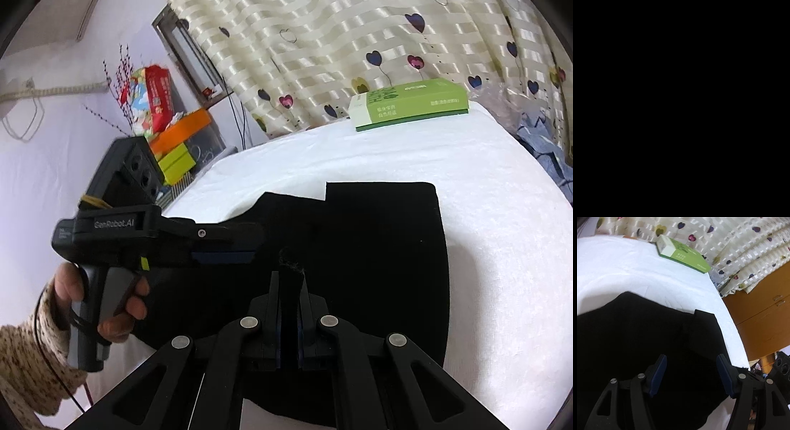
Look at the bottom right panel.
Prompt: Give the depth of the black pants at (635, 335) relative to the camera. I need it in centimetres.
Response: 11.8 cm

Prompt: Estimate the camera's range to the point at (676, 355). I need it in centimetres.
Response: 14.7 cm

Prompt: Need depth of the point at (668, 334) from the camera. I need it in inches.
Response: 5.9 in

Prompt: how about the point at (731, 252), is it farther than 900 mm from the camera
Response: no

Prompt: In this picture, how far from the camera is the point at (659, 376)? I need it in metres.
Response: 0.084 m

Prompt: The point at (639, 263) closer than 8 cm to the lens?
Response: no

